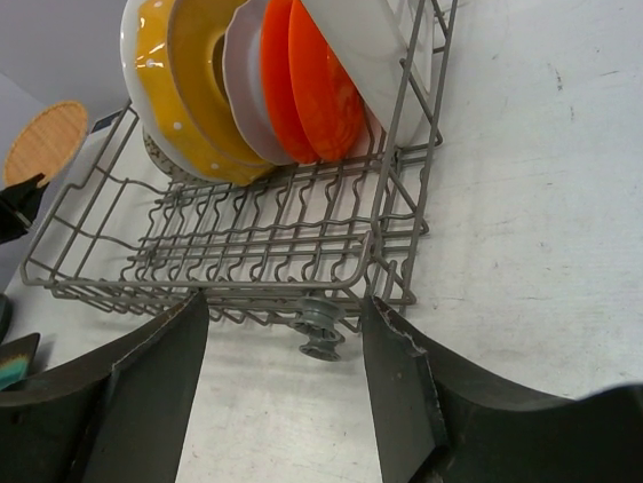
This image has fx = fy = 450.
- camera-to-yellow plate seen at (189, 10) distance: 36.7 centimetres
- the yellow plate seen at (189, 10) sideways correction: 8.9 centimetres left
